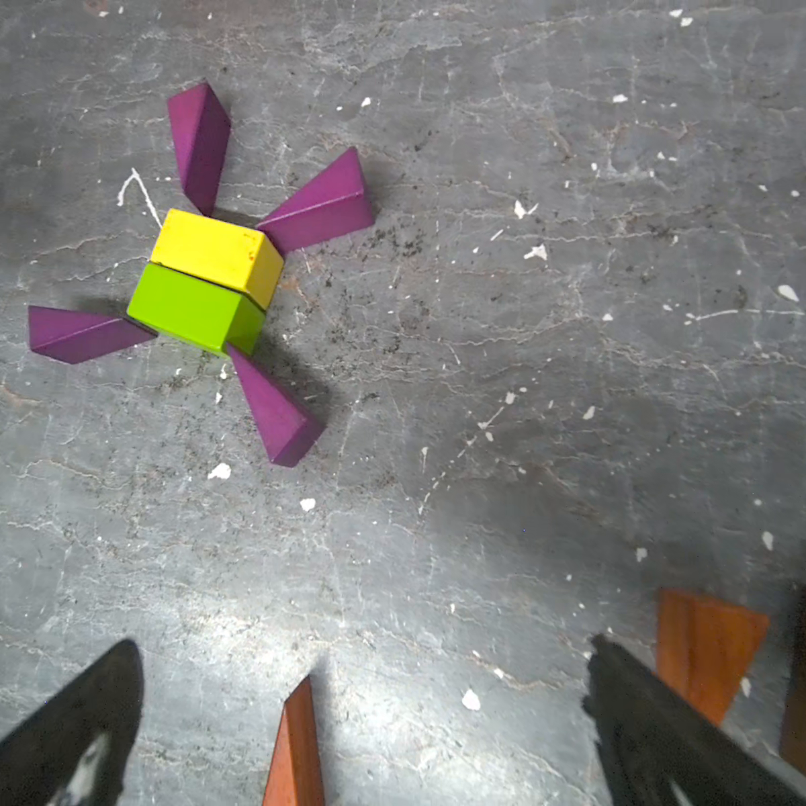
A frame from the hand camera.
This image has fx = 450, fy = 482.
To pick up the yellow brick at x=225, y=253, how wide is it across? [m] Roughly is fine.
0.03 m

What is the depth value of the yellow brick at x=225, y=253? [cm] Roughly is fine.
23 cm

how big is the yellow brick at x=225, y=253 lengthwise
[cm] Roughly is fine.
7 cm

